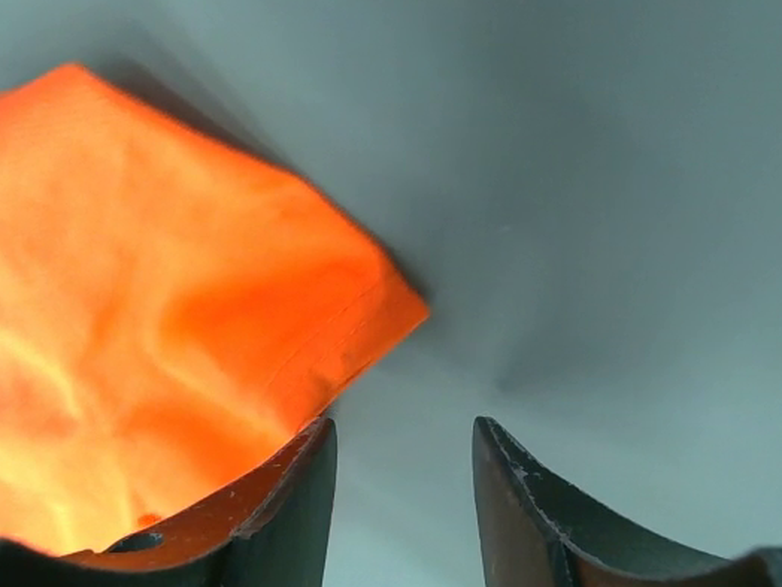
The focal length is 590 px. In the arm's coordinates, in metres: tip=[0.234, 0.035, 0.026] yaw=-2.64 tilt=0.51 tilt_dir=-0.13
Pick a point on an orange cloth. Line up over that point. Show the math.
Orange cloth: pixel (157, 303)
Spot straight below the gripper: (434, 381)
Error right in the picture ≈ -0.079 m
Error up in the picture ≈ 0.016 m
Picture right, in the arm's axes = (cos(yaw), sin(yaw)) = (cos(-2.64), sin(-2.64)) = (-0.877, -0.481)
Picture up, in the arm's axes = (-sin(yaw), cos(yaw)) = (0.481, -0.877)
Move = error right × picture right + error up × picture up = -0.079 × (-0.877, -0.481) + 0.016 × (0.481, -0.877) = (0.077, 0.024) m
Target = tip + move = (0.234, 0.035) + (0.077, 0.024) = (0.311, 0.059) m
Distance to move = √(0.077² + 0.024²) = 0.081 m
Lined up before the move (within 0.02 m)? 0.081 ≥ 0.02, so no
